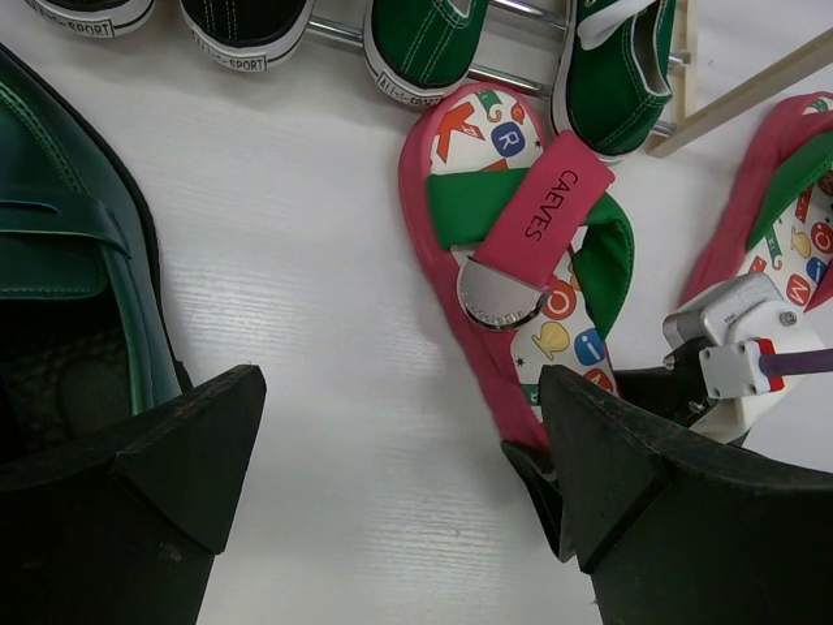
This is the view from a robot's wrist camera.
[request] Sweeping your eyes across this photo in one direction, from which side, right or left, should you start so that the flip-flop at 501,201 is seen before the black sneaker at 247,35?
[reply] Right
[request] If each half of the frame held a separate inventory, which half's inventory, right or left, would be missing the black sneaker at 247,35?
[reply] Right
